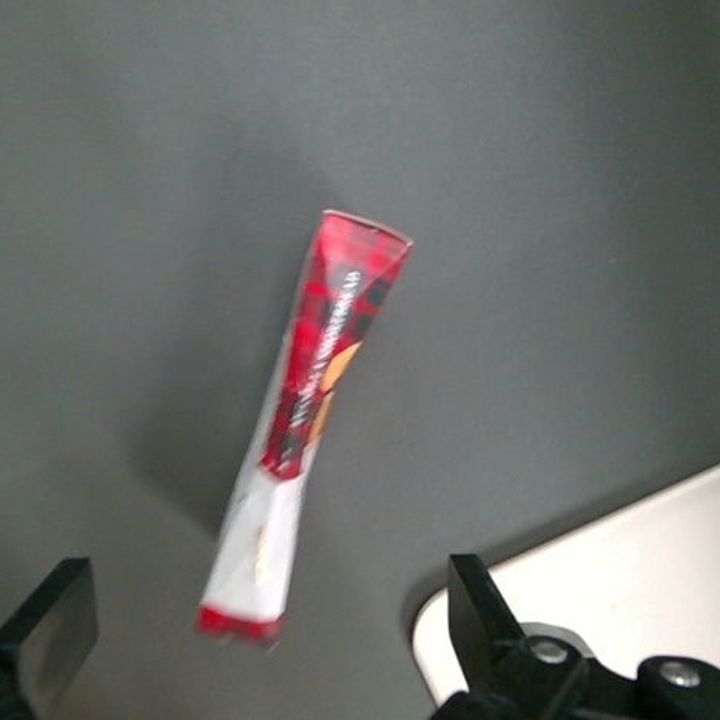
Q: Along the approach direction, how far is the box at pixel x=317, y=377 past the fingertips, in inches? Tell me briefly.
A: 4.2 inches more.
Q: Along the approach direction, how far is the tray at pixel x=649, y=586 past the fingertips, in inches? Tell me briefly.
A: 8.9 inches more.
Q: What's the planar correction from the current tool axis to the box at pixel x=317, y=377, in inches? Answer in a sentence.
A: Shift 0.6 inches to the right and 1.2 inches up.
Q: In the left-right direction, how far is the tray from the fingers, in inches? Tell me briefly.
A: Roughly 9.6 inches to the right.
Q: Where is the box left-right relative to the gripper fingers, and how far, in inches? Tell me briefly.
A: Roughly 0.6 inches to the right.
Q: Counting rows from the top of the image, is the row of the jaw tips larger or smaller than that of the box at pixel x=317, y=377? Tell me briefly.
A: The row number is larger for the jaw tips.
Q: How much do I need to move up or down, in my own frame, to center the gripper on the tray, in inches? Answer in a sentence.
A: The tray is 5.4 inches down.
